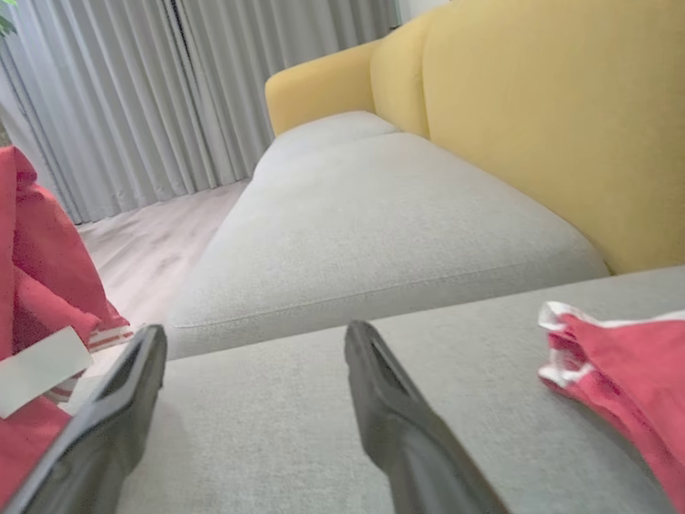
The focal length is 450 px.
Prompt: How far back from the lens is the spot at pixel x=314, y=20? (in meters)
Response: approx. 3.31m

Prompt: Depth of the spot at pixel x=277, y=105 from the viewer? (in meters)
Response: approx. 2.70m

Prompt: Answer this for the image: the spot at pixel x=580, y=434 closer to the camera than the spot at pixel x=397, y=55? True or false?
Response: true

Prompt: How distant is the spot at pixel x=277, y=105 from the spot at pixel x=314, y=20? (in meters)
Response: approx. 0.99m

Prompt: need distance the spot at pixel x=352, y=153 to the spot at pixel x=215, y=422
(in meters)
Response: approx. 1.05m

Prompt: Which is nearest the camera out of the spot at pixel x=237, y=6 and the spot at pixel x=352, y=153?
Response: the spot at pixel x=352, y=153

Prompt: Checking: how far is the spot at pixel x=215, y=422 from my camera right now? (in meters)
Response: approx. 0.28m

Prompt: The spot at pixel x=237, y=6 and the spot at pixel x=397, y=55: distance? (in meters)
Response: approx. 2.06m

